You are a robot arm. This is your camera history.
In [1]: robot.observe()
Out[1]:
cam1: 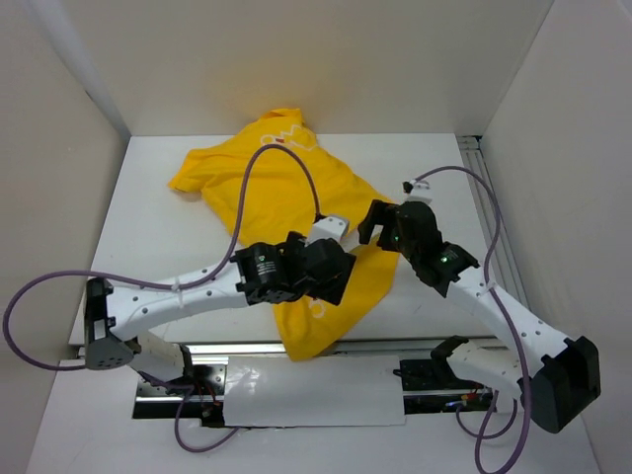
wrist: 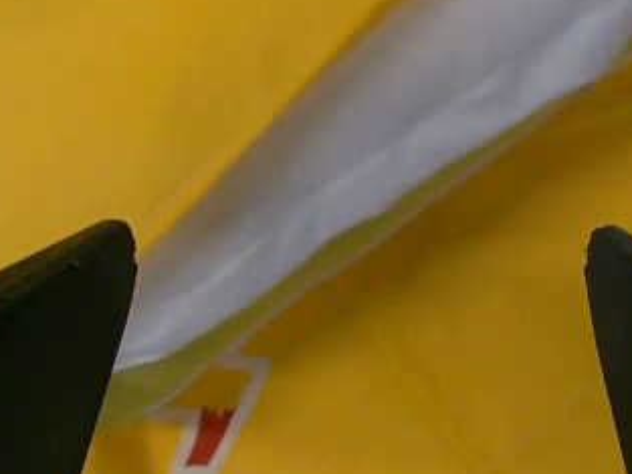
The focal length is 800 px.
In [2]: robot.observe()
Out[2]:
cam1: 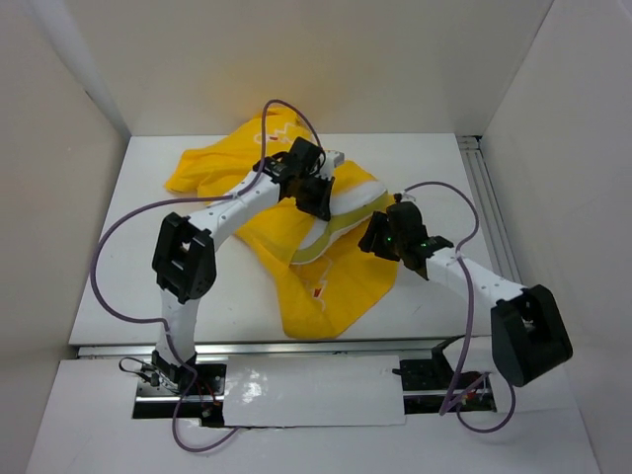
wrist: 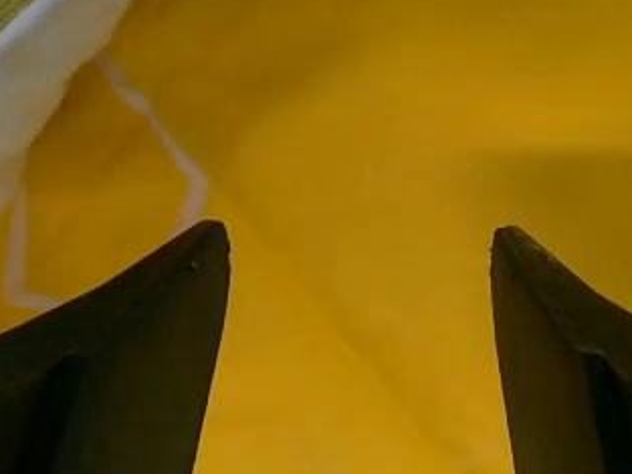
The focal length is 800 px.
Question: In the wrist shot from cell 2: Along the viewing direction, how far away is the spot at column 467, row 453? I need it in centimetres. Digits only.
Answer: 24.5

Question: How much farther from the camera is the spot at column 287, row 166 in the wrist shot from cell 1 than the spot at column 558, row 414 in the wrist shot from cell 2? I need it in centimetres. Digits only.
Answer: 15.5

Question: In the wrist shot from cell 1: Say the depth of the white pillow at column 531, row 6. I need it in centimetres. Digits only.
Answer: 22.7

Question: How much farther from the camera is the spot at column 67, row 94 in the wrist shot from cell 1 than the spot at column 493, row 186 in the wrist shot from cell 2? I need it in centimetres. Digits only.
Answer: 6.4

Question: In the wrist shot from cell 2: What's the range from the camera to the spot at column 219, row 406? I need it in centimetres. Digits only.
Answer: 28.9

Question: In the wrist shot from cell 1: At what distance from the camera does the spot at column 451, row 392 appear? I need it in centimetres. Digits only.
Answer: 32.3

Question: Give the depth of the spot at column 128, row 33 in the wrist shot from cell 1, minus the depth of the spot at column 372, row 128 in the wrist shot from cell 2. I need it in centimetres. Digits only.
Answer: 3.9

